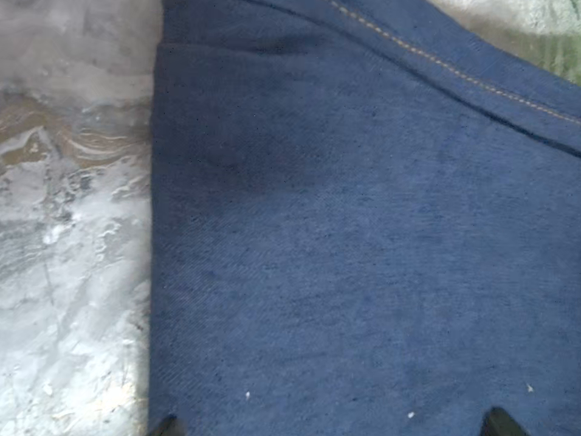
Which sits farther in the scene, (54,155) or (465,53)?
(465,53)

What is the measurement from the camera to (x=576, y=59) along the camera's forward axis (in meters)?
0.27

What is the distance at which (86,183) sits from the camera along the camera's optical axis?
15.5 cm

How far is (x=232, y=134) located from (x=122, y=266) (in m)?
0.06

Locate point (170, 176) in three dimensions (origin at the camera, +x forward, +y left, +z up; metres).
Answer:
(0.155, 0.043, 0.015)

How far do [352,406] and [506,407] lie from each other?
0.452 feet

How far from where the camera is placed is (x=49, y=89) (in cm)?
14.5

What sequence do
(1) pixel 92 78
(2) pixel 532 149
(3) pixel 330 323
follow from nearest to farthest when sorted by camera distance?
1. (1) pixel 92 78
2. (3) pixel 330 323
3. (2) pixel 532 149

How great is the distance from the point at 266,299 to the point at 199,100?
7.5cm

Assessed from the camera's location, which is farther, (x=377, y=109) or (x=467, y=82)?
(x=467, y=82)

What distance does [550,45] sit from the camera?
10.03 inches

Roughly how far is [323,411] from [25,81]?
161 millimetres

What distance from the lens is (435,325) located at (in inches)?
7.97

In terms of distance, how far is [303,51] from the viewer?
15.0 cm

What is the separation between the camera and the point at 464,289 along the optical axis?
0.21m

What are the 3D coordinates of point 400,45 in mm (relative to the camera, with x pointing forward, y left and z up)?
(164, -46, 68)

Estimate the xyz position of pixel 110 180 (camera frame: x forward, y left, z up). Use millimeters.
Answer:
(158, 65, 13)

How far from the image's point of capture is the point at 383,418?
0.20 meters

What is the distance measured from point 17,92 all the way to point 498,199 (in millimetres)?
210

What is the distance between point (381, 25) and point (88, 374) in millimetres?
172

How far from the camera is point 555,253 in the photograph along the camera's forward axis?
0.23m

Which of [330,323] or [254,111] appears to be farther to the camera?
[330,323]

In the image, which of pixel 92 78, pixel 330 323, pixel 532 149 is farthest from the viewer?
pixel 532 149
